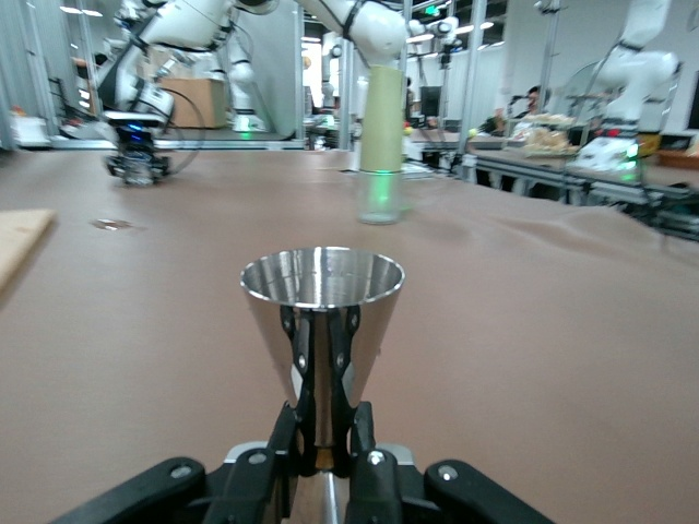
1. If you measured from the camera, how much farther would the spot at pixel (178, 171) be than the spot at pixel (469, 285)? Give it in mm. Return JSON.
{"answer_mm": 706}
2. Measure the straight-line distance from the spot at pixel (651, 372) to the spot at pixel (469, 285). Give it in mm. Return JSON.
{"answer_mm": 184}
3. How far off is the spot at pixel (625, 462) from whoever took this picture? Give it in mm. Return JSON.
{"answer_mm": 225}
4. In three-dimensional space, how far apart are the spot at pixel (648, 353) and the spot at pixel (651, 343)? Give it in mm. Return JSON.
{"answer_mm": 21}
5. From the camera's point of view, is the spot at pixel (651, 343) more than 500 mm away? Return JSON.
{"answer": false}
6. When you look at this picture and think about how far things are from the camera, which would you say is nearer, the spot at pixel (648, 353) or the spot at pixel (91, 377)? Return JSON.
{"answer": "spot at pixel (91, 377)"}
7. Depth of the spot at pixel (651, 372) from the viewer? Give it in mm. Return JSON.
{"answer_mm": 307}
